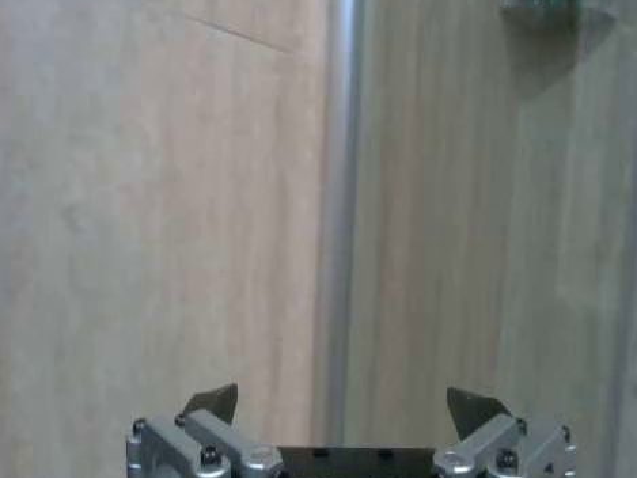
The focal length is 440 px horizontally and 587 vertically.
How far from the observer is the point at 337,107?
0.642m

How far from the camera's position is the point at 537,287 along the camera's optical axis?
1.846 feet

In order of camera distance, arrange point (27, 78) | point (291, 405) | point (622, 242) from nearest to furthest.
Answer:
point (27, 78) → point (622, 242) → point (291, 405)

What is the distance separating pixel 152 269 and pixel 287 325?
0.658 feet

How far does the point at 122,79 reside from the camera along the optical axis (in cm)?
43.5

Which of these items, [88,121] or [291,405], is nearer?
[88,121]

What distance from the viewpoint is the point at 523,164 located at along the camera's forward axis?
0.577 meters

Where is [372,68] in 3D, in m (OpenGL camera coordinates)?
(0.084, 0.196, -0.687)

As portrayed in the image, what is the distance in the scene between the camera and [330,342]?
666 mm

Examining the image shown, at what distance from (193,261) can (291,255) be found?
0.474 ft

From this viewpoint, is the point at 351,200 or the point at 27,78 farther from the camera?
the point at 351,200

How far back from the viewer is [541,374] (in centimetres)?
55.7

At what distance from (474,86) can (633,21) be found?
0.183m

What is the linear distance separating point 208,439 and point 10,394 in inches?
13.41

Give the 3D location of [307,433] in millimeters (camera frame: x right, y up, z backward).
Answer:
(-15, -212, -641)

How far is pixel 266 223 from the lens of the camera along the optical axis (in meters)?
0.570

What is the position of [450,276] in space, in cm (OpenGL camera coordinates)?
(19.0, -4.0, -63.8)

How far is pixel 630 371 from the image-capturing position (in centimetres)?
49.8

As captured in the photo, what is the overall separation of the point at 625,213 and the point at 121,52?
1.824ft

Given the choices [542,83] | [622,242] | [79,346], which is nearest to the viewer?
[79,346]

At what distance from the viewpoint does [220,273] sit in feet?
1.734

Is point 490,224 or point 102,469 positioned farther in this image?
point 490,224

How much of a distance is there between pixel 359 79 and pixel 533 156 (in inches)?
10.09
